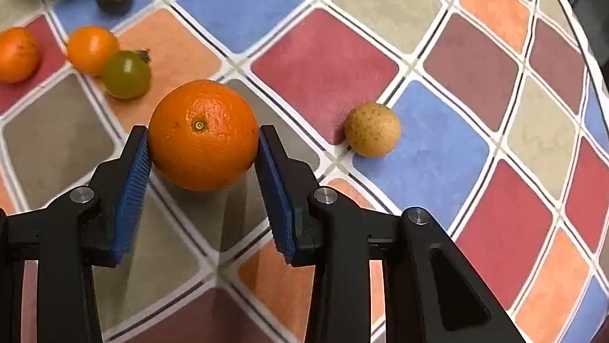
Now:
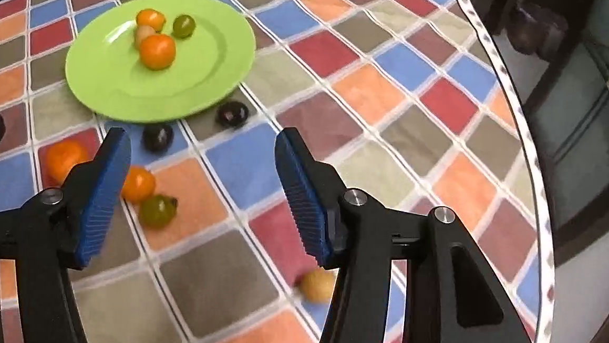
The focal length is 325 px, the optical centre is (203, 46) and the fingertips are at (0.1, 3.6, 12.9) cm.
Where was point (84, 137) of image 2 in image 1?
[31, 26]
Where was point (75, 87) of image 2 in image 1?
out of view
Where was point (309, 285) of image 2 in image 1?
[361, 129]
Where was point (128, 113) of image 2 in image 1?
out of view
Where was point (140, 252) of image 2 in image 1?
[113, 139]
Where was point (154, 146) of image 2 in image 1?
[112, 7]
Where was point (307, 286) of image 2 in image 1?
[359, 133]
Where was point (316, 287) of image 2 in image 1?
[372, 126]
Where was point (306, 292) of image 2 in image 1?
[358, 145]
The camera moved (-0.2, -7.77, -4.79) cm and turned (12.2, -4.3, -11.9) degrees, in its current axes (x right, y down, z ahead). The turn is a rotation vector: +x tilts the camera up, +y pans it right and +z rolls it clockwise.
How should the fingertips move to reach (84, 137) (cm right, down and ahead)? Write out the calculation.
In image 1: (31, 26)
Lens distortion: too large to triangulate
Estimated depth ≈ 29.0 cm
Right of the camera ≈ -11.4 cm
Down from the camera ≈ 8.7 cm
Offset = (right, down, depth) − fingertips = (-11.4, 8.7, 29.0) − (0.1, 3.6, 12.9) = (-11.5, 5.1, 16.1) cm
Between the fingers? no
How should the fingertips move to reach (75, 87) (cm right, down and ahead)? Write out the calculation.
In image 1: out of view, so can't triangulate
Estimated depth ≈ 31.6 cm
Right of the camera ≈ -13.2 cm
Down from the camera ≈ 4.3 cm
Offset = (right, down, depth) − fingertips = (-13.2, 4.3, 31.6) − (0.1, 3.6, 12.9) = (-13.3, 0.7, 18.7) cm
Between the fingers? no
